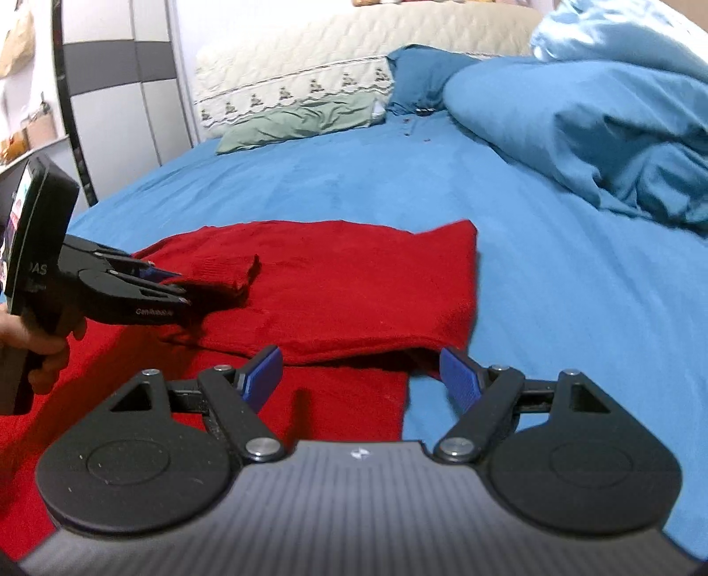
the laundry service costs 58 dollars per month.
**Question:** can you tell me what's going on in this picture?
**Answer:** a hand-held gripper is holding part of a folded red cloth on a bed with blue bedding, while another gripper's jaws show at the bottom of the view.

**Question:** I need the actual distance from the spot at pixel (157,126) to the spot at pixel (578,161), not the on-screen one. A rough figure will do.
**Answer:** About 195 cm.

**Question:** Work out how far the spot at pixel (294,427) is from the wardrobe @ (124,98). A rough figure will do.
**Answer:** About 184 cm.

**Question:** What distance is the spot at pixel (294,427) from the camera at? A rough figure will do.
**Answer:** About 15 cm.

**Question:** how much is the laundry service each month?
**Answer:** it's 58 dollars per month.

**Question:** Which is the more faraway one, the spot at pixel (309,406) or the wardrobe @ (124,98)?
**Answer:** The wardrobe @ (124,98).

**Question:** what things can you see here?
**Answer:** there's a red cloth, a bed with blue sheets, pillows, a bunched-up blue cover, a padded headboard, a wardrobe, a hand and black grippers.

